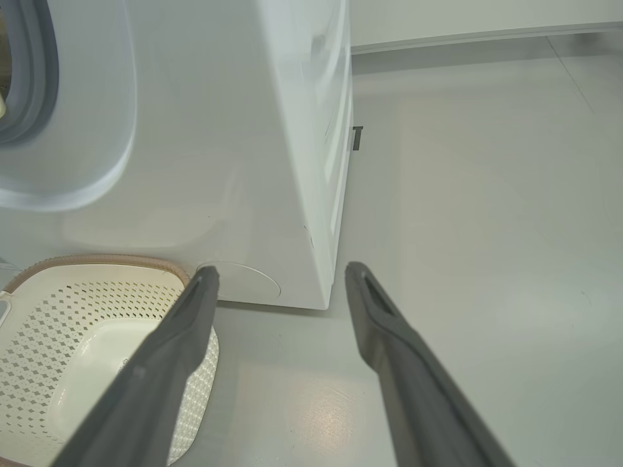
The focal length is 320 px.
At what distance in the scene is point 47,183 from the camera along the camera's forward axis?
310 mm

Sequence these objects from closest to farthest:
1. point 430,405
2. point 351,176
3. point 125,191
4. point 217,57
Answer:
point 430,405 < point 217,57 < point 125,191 < point 351,176

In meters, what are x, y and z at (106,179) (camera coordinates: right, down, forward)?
(-0.189, -0.049, 0.279)

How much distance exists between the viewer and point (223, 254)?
1.106 ft

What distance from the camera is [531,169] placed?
0.56 m

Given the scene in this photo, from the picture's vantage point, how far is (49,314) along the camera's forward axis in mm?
413

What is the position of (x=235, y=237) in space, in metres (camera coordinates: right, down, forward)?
(-0.074, 0.004, 0.307)

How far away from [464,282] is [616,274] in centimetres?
18.4

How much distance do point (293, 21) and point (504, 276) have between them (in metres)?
0.41

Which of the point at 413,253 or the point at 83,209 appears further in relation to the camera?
the point at 413,253

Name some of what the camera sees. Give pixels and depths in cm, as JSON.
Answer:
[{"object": "washing machine", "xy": [232, 130], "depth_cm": 20.1}]

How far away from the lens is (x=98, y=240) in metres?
0.36

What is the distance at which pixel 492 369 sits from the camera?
380mm

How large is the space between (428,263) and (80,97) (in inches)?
17.45

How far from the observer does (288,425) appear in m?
0.37

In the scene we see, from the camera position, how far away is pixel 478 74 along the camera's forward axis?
2.466 feet

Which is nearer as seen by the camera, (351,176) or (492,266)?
(492,266)

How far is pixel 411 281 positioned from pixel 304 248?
219 millimetres
